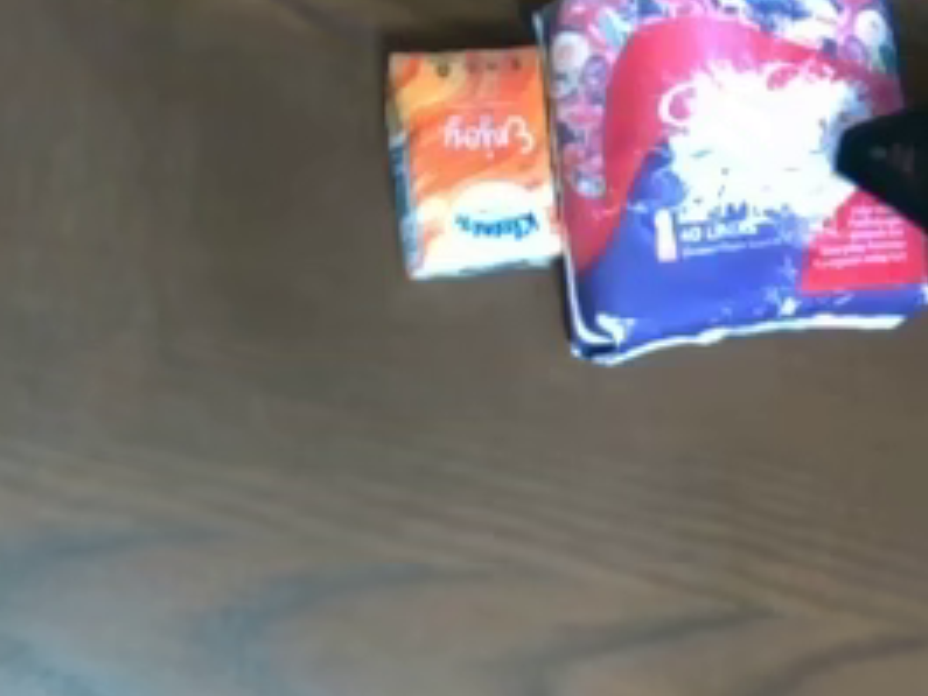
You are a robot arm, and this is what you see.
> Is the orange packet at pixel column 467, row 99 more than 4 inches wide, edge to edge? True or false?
False
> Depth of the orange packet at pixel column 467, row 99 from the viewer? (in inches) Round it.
Maybe 15 inches.
